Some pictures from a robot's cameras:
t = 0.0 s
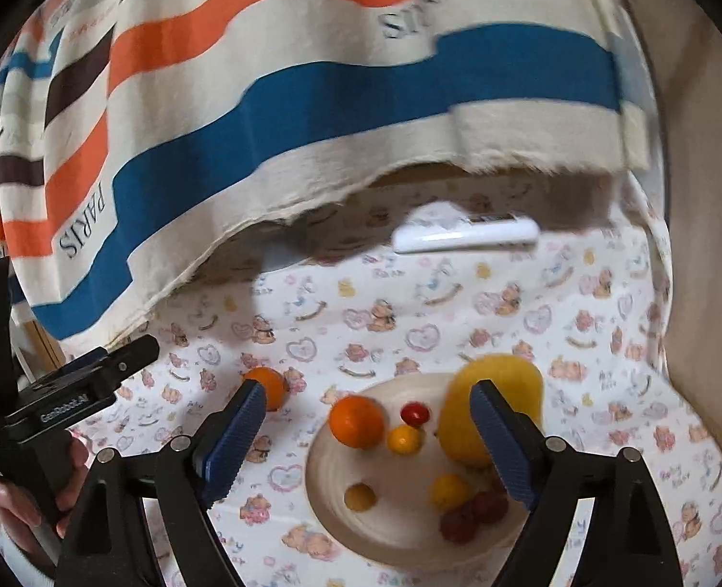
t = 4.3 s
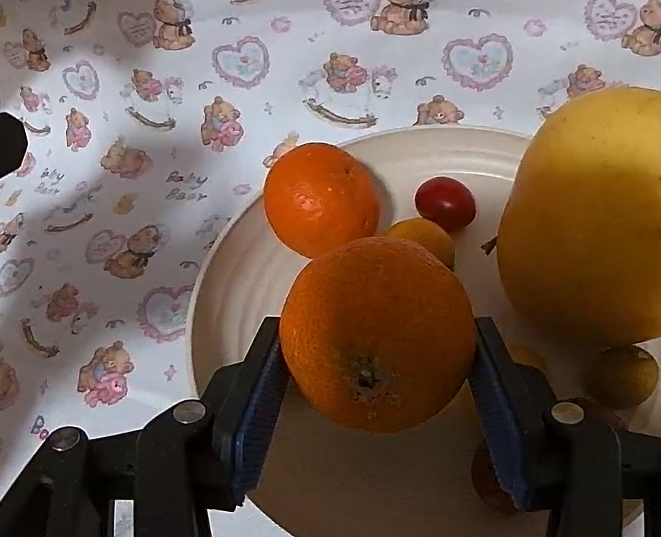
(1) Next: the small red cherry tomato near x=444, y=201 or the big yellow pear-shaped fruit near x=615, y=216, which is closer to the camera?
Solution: the big yellow pear-shaped fruit
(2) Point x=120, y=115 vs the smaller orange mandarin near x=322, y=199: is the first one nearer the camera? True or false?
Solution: false
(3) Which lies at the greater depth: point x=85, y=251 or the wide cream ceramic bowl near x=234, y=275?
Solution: point x=85, y=251
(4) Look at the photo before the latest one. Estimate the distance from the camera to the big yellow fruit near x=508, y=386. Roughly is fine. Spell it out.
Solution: seventeen centimetres
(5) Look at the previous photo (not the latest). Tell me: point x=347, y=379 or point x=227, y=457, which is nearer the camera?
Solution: point x=227, y=457
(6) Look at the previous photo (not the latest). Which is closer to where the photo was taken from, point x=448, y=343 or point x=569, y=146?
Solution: point x=569, y=146
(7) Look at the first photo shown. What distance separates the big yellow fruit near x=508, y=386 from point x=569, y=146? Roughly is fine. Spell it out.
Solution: eighteen centimetres
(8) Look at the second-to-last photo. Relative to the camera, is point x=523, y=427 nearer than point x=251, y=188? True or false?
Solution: true
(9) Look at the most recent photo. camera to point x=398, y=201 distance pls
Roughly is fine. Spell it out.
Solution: twenty centimetres
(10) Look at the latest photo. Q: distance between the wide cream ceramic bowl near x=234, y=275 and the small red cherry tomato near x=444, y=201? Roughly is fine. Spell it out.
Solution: nine centimetres
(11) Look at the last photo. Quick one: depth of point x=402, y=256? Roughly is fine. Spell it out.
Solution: ten centimetres
